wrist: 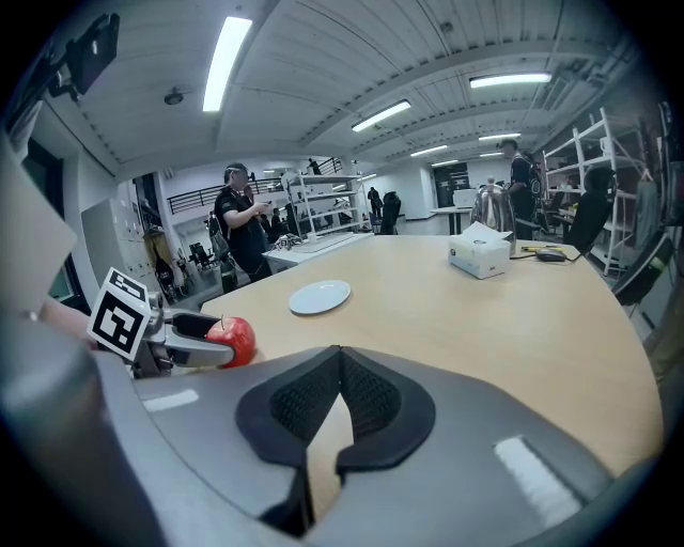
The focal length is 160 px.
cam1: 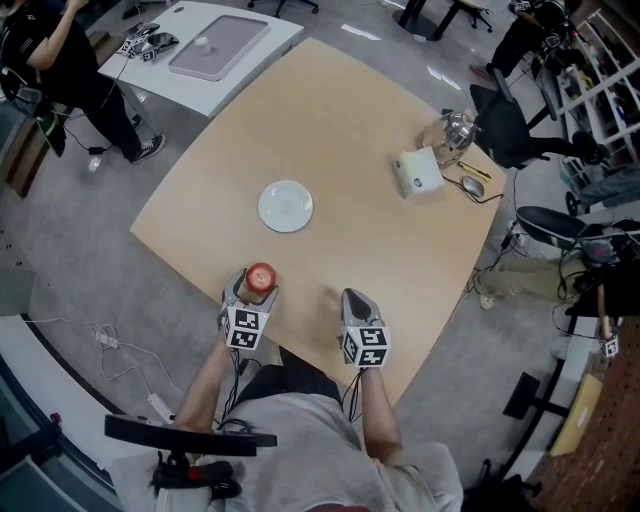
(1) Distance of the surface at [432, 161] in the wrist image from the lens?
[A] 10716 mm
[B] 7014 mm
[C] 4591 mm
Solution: C
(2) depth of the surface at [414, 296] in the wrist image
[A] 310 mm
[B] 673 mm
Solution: A
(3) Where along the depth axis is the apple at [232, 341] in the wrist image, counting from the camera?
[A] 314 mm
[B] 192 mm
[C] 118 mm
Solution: B
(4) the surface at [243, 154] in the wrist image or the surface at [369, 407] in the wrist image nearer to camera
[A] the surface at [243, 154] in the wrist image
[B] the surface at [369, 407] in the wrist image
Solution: B
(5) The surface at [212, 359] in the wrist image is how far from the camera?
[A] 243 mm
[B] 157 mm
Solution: B
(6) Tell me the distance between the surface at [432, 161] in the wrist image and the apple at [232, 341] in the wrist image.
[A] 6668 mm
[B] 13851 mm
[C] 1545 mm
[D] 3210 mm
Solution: A
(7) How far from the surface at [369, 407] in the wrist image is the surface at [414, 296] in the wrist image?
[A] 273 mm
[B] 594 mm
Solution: A
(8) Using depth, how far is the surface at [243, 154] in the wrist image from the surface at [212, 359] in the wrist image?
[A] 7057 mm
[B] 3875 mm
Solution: B
